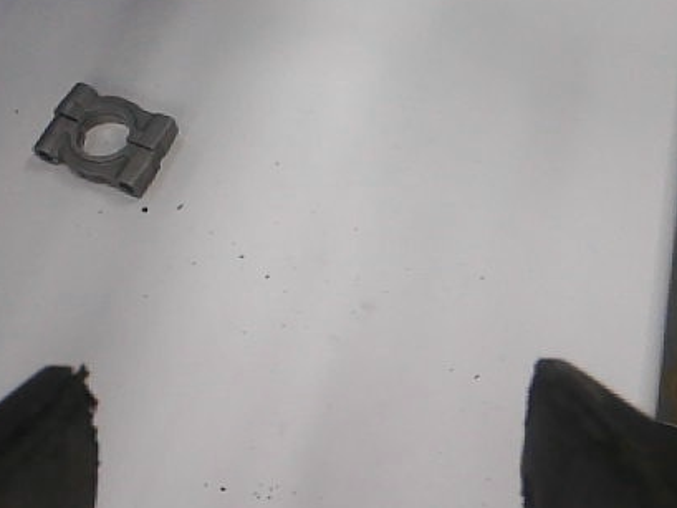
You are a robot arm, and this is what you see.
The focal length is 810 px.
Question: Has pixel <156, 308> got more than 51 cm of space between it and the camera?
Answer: nope

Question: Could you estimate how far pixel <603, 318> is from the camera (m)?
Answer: 0.323

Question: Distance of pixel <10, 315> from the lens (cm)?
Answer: 32.2

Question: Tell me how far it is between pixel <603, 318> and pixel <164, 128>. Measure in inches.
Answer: 7.8

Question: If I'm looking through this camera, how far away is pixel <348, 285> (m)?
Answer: 0.329

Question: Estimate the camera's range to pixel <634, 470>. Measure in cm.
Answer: 8.7

